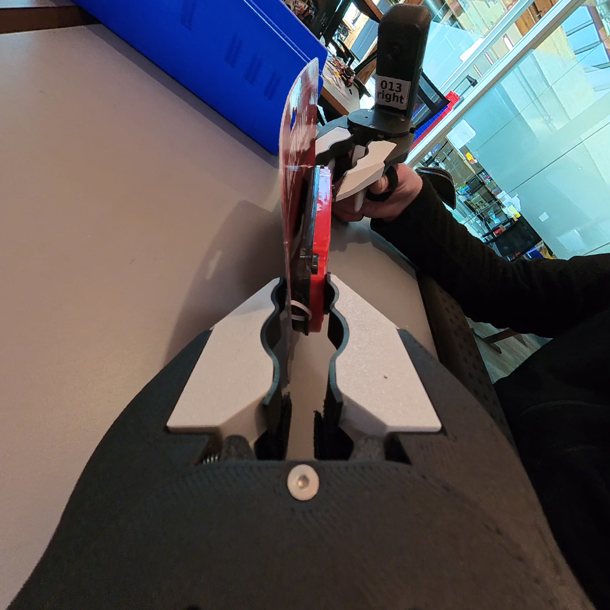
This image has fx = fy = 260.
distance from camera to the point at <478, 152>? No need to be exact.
Estimated at 316 cm.
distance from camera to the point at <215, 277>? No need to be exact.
Estimated at 19 cm.
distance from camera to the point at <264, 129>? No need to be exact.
Estimated at 32 cm.
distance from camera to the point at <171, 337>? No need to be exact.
Estimated at 15 cm.
